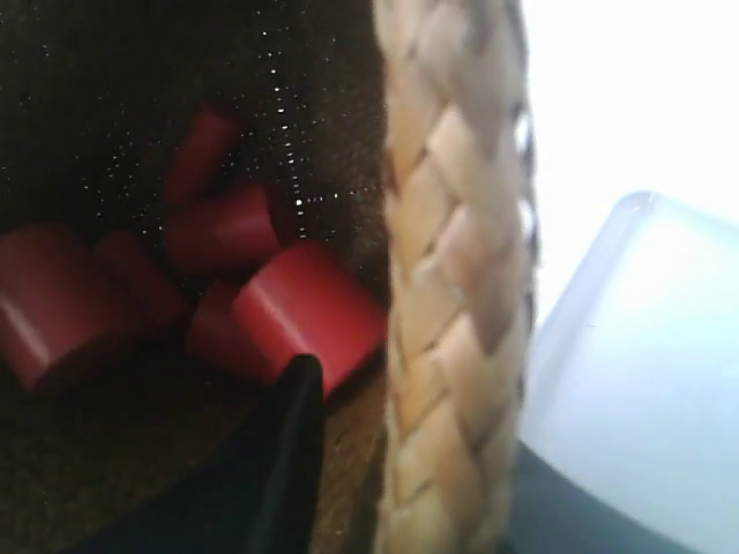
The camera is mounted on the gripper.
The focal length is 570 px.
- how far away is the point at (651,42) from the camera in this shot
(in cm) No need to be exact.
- 46 centimetres
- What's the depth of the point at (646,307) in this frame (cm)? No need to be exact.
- 36 centimetres
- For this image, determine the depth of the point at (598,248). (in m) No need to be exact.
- 0.39 metres
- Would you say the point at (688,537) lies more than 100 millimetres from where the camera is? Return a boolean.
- true
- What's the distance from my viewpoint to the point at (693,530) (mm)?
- 305 millimetres
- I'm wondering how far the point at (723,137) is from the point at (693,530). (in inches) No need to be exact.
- 11 inches
